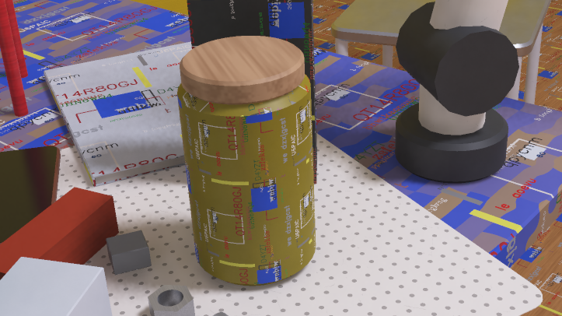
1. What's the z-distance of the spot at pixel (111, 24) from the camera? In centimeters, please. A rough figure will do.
102
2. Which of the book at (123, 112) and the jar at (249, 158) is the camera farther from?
book
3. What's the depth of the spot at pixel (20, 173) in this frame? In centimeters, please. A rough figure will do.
69
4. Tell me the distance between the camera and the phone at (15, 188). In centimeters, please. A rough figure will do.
66
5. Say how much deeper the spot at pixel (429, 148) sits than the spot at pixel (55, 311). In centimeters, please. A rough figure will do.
20
